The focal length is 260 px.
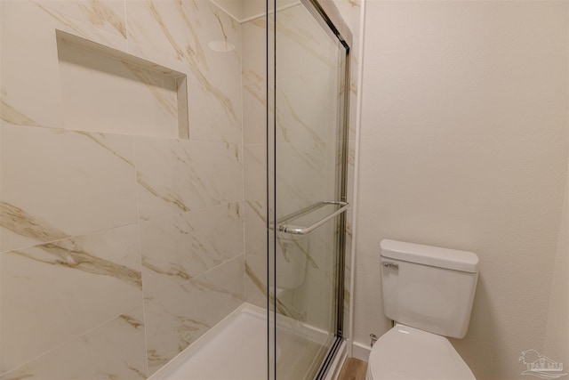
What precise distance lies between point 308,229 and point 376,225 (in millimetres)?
658

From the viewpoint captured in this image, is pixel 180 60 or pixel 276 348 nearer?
pixel 276 348

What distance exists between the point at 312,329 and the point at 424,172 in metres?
0.99

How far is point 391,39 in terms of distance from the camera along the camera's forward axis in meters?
1.33

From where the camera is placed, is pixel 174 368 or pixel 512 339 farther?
pixel 174 368

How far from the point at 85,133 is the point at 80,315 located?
2.48 ft

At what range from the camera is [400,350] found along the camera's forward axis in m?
1.08

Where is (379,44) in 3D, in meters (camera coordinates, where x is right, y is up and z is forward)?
(0.50, 0.77, 1.36)

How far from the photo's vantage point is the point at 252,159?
195 centimetres

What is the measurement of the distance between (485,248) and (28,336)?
194 cm

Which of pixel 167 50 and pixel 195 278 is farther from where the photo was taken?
pixel 195 278

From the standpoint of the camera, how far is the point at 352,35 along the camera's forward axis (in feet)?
4.69

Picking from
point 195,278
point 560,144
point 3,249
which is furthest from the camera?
point 195,278

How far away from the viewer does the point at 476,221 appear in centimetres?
125

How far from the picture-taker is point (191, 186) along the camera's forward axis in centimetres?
157

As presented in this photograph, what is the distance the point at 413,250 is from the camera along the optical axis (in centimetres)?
125

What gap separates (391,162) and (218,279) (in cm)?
137

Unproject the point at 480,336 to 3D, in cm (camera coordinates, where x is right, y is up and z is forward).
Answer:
(98, -73, 129)

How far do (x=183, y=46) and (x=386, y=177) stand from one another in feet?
4.39

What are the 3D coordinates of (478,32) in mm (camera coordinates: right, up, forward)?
(875, 709, 1167)

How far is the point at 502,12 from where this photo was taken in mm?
1121

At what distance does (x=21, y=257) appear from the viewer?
0.92 metres

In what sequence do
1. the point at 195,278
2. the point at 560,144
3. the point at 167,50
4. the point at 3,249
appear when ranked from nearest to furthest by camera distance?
the point at 3,249 → the point at 560,144 → the point at 167,50 → the point at 195,278
